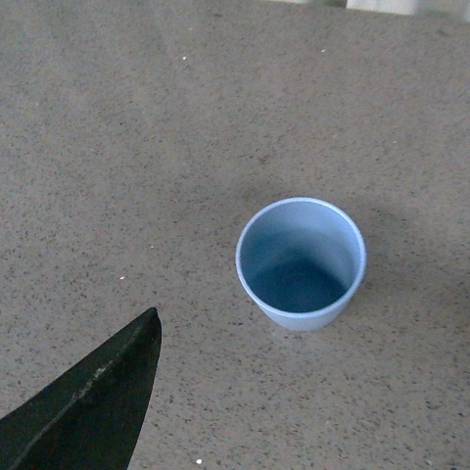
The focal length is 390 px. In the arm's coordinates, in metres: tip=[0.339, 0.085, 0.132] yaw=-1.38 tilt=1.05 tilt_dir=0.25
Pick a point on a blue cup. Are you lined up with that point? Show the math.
Blue cup: at (300, 250)
Going straight down, the gripper lands at: (318, 416)
Gap right in the picture ~ -0.010 m
Gap up in the picture ~ 0.114 m
Picture right, in the arm's axes = (cos(yaw), sin(yaw)) = (cos(-1.38), sin(-1.38)) = (0.190, -0.982)
Picture up, in the arm's axes = (-sin(yaw), cos(yaw)) = (0.982, 0.190)
Move = gap right * picture right + gap up * picture up = -0.010 * (0.190, -0.982) + 0.114 * (0.982, 0.190) = (0.110, 0.031) m
Goal = tip + move = (0.339, 0.085) + (0.110, 0.031) = (0.449, 0.116) m
Length of the move = sqrt(0.110**2 + 0.031**2) = 0.114 m
Lined up (within 0.02 m)? 0.114 >= 0.02, so no
